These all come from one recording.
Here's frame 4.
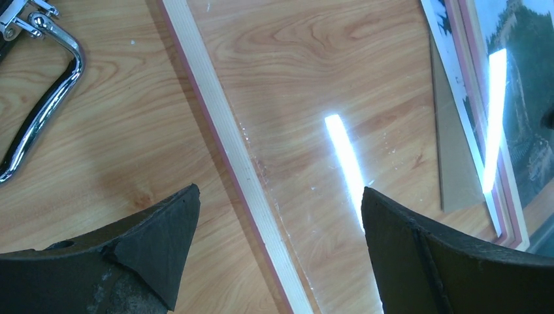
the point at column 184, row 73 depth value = 0.213 m
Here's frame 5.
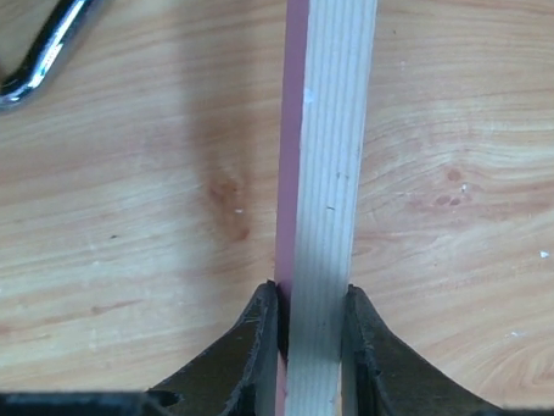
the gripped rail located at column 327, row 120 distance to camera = 0.124 m
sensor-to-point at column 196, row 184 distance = 0.205 m
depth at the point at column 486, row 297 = 0.228 m
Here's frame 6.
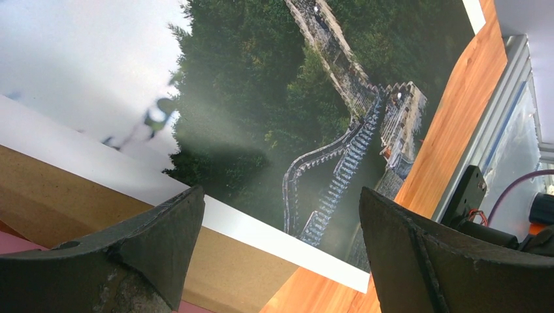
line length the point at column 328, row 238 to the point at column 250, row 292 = 0.072 m
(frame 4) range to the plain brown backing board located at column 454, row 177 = 0.345 m
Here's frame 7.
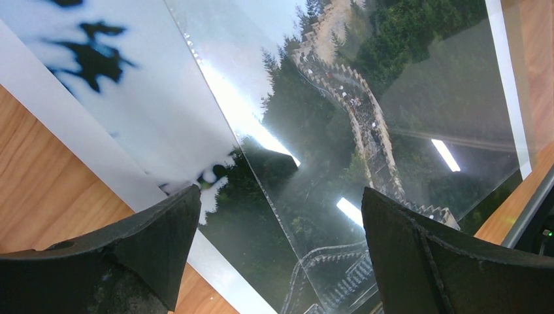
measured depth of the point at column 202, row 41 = 0.139 m
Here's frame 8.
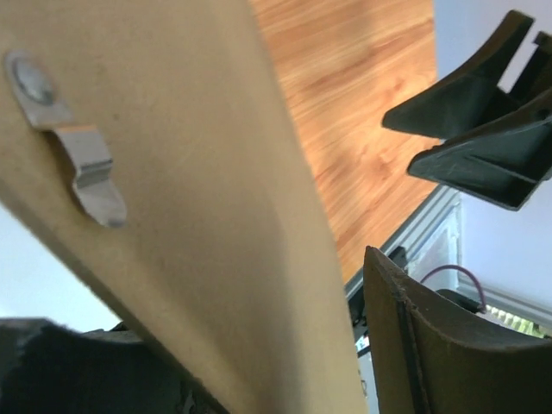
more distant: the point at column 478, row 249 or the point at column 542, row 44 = The point at column 478, row 249
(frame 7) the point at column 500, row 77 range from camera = 0.243 m
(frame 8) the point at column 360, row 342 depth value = 0.523 m
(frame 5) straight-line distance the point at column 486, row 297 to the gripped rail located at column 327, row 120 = 0.145 m
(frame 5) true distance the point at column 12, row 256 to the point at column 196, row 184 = 0.075 m
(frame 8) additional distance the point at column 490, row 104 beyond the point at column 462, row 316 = 0.191 m
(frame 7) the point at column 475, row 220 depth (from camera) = 0.271 m
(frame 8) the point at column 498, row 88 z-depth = 0.263 m
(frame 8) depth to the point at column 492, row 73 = 0.257 m
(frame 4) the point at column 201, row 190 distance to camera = 0.219 m
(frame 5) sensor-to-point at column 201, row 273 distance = 0.214 m
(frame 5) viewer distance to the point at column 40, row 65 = 0.181 m
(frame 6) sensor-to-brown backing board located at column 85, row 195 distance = 0.120 m
